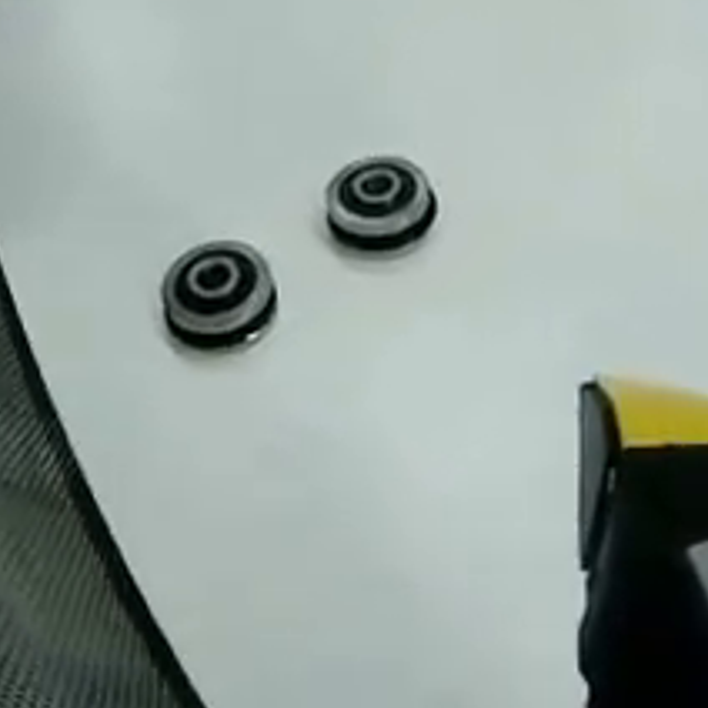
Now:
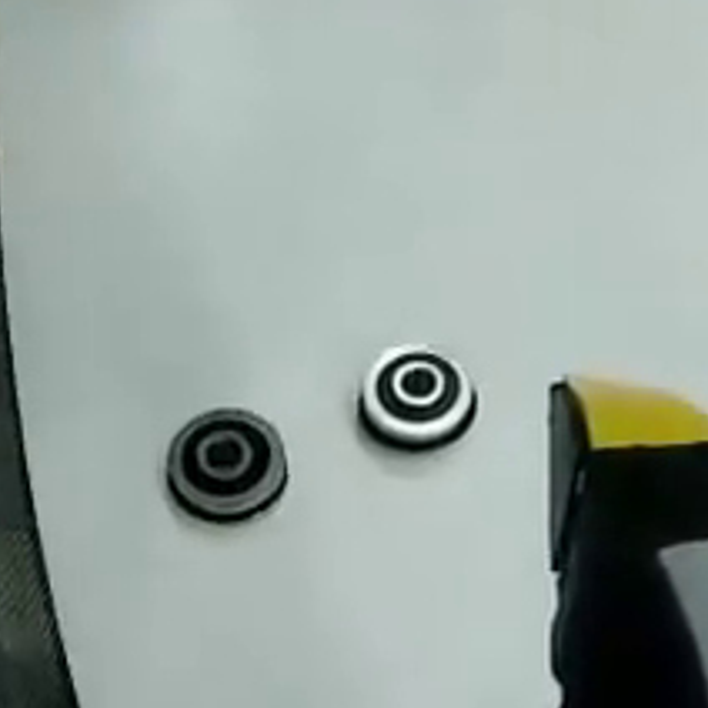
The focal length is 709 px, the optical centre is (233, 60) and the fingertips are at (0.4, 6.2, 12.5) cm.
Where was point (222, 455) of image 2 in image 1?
[211, 280]
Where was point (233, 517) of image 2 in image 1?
[229, 337]
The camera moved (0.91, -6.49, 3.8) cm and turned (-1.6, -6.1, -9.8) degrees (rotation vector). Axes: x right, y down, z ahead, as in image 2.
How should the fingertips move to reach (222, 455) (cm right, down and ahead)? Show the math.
In image 1: (211, 280)
Lens distortion: too large to triangulate
Estimated depth: about 22.2 cm
Right of the camera: about -0.4 cm
Down from the camera: about 13.9 cm
From the fingertips = (right, down, depth) - fingertips = (-0.4, 13.9, 22.2) - (0.4, 6.2, 12.5) = (-0.8, 7.7, 9.7) cm
Between the fingers? no
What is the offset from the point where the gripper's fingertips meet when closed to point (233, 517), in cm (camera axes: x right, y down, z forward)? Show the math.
In image 1: (229, 337)
Lens distortion: too large to triangulate
Estimated depth: about 20.9 cm
Right of the camera: about 0.0 cm
Down from the camera: about 15.8 cm
From the fingertips = (right, down, depth) - fingertips = (0.0, 15.8, 20.9) - (0.4, 6.2, 12.5) = (-0.4, 9.6, 8.4) cm
Between the fingers? no
